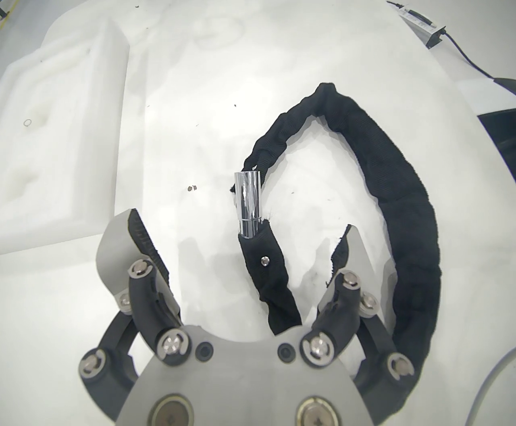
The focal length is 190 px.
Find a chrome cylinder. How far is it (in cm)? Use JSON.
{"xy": [249, 203], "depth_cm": 13.8}
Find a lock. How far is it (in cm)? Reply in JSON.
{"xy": [404, 194], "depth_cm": 13.4}
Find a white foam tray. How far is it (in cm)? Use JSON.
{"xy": [60, 120], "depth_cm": 20.2}
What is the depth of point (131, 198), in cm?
19.7
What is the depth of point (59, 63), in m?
0.244
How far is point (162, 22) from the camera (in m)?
0.283
